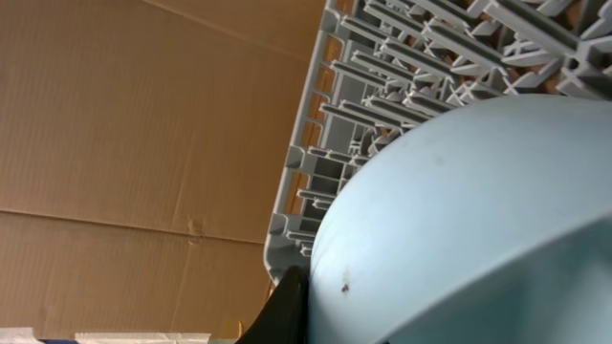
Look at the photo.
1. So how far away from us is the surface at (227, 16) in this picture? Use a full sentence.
The surface at (227, 16) is at a depth of 0.55 m.
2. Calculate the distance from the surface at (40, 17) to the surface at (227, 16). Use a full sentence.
The direct distance between the surface at (40, 17) and the surface at (227, 16) works out to 0.27 m.
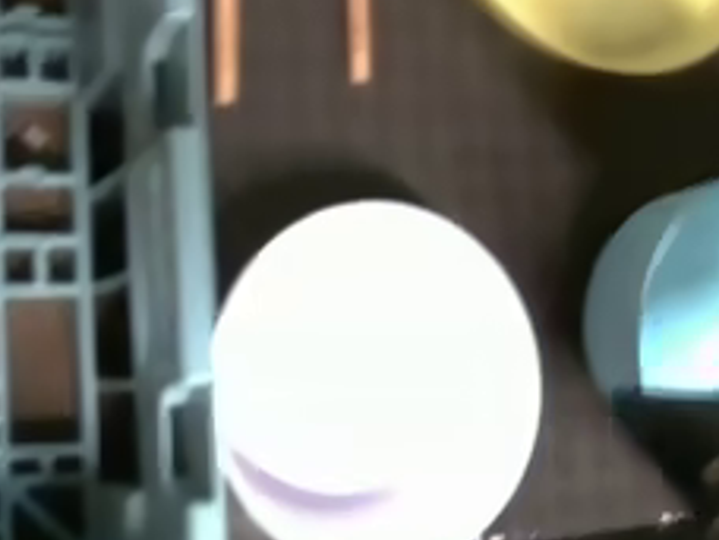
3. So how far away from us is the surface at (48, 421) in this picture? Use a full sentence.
The surface at (48, 421) is at a depth of 0.32 m.
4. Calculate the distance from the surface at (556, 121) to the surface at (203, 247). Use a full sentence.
The direct distance between the surface at (556, 121) and the surface at (203, 247) works out to 0.22 m.
